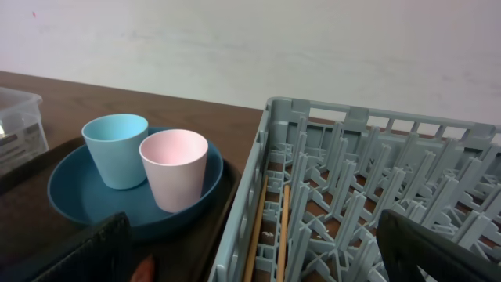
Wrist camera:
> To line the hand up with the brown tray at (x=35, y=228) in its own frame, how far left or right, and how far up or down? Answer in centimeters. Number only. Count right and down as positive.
-23.9, 13.6
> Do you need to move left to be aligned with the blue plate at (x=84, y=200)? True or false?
True
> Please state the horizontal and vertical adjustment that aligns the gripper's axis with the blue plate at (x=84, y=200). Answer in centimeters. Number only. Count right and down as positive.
-20.4, 12.6
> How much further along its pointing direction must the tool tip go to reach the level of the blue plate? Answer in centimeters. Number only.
17.9
